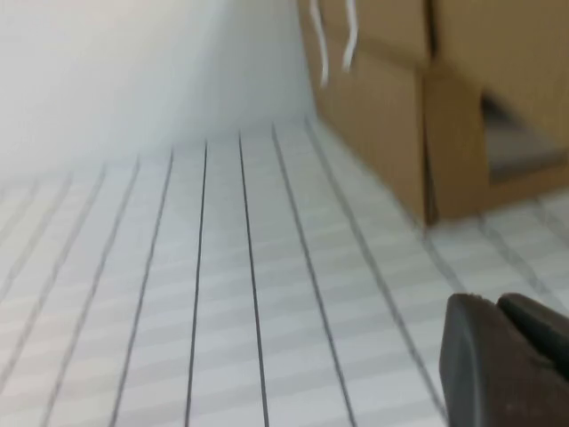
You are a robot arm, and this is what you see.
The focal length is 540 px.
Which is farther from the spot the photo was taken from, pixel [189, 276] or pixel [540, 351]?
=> pixel [189, 276]
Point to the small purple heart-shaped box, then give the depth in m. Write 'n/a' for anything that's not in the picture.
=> n/a
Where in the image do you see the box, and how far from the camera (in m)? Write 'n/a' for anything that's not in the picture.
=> [382, 116], 0.465 m
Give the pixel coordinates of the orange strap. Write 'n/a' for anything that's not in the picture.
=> n/a
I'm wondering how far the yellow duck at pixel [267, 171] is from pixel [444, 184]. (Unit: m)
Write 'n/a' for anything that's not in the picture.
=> n/a
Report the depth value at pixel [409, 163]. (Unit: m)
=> 0.433
